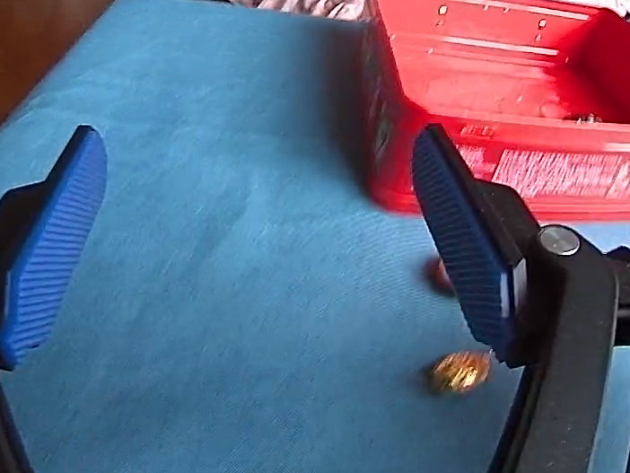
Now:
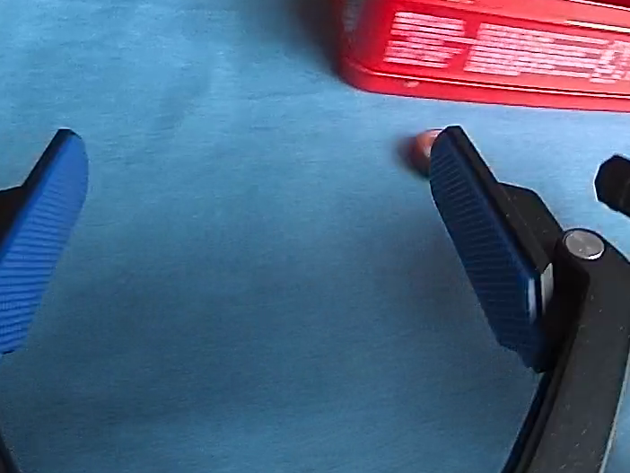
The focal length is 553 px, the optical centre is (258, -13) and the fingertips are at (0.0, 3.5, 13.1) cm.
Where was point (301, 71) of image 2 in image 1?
[332, 194]
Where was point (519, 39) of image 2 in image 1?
[537, 162]
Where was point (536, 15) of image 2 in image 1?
[553, 141]
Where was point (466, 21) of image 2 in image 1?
[487, 149]
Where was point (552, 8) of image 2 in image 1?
[568, 135]
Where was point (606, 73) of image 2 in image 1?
[621, 187]
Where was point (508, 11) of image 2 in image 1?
[527, 139]
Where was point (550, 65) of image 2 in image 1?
[567, 185]
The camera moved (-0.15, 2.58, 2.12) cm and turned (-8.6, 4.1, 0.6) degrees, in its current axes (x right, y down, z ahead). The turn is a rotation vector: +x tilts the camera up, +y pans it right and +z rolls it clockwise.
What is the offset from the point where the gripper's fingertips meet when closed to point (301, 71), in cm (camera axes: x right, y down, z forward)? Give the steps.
Match in image 1: (332, 194)
Lens distortion: too large to triangulate
Depth ≈ 27.9 cm
Right of the camera = (x − centre x) × depth ÷ focal length = (301 − 258) × 27.9 ÷ 553 = 2.2 cm
Down from the camera = (y − centre y) × depth ÷ focal length = (71 − (-13)) × 27.9 ÷ 553 = 4.2 cm
Offset = (right, down, depth) − fingertips = (2.2, 4.2, 27.9) − (0.0, 3.5, 13.1) = (2.2, 0.7, 14.8) cm
Would closing now pinch that exact spot? no
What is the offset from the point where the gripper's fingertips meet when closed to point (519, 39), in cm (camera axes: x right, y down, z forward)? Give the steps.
Match in image 1: (537, 162)
Lens distortion: too large to triangulate
Depth ≈ 25.3 cm
Right of the camera ≈ 13.0 cm
Down from the camera ≈ 2.6 cm
Offset = (right, down, depth) − fingertips = (13.0, 2.6, 25.3) − (0.0, 3.5, 13.1) = (13.0, -0.9, 12.2) cm
Would closing now pinch that exact spot? no
